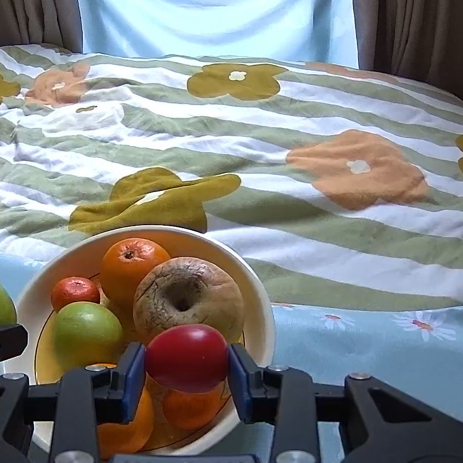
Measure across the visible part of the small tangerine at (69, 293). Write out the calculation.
True size ≈ 4.0 cm
Endpoints: (50, 297), (99, 287)
Size in pixels = √((99 - 50)² + (297 - 287)²) = 50 px
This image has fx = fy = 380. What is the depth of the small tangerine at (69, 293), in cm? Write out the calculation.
Depth = focal length · true size / size in pixels = 380 · 4.0 / 50 = 30.4 cm
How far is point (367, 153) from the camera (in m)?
0.685
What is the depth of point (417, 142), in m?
0.714
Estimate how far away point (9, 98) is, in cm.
105.8
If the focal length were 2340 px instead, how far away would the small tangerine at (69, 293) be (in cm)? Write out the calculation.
Depth = focal length · true size / size in pixels = 2340 · 4.0 / 50 = 187.2 cm
